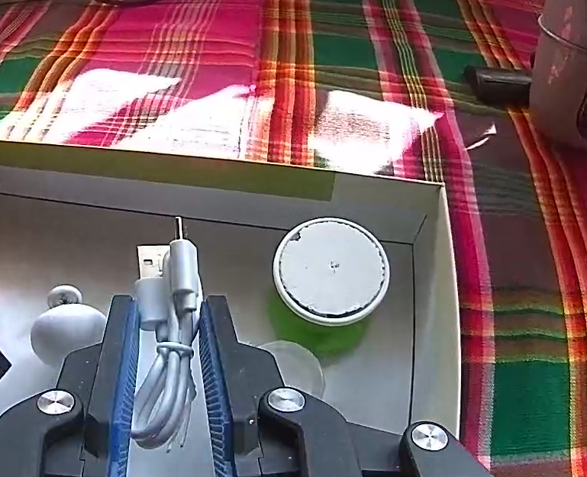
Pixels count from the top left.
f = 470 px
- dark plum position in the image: not visible
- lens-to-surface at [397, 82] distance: 243 millimetres
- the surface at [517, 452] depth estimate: 140 millimetres
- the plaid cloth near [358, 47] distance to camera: 261 millimetres
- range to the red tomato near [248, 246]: no red tomato in view
